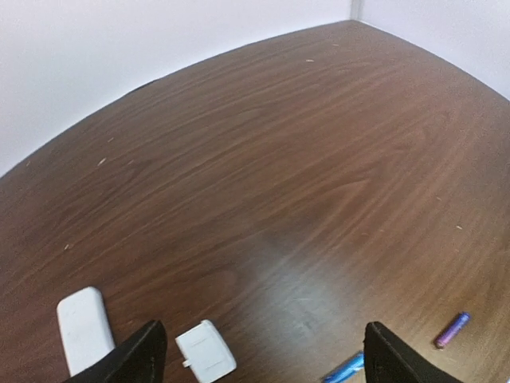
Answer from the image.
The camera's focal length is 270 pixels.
If I push the blue battery near 344,369 from its left side, will it move away from the centre or toward the centre of the photo? -> away from the centre
On a slide of this picture viewed from its printed side, which way from the blue battery near 344,369 is the white remote control near 83,329, right or left? -> left
A puck slides from the white remote control near 83,329 horizontally toward the left border of the image. Will it go over the image's central vertical line? -> no
